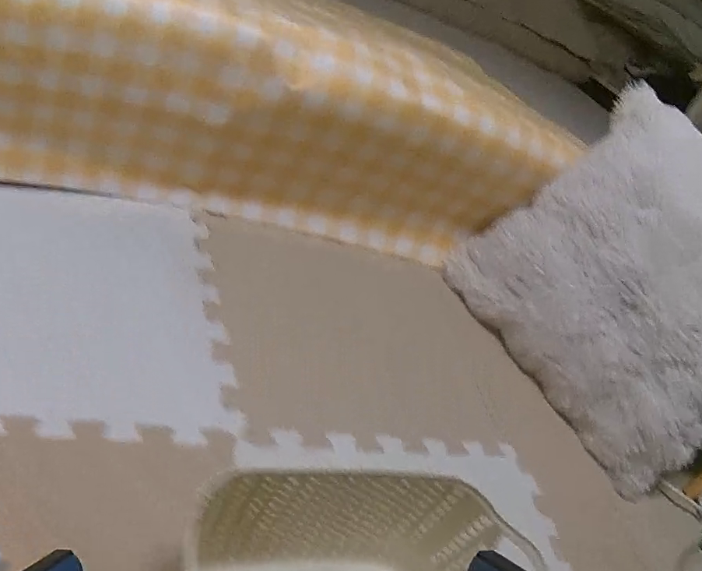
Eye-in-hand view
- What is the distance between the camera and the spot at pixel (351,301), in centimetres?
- 59.7 centimetres
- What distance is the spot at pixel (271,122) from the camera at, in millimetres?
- 538 millimetres
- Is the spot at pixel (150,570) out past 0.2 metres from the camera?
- yes
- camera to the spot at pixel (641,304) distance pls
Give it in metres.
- 0.565 metres
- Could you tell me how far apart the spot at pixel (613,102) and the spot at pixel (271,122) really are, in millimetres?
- 1724 millimetres
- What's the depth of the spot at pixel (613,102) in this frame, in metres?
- 1.843 metres
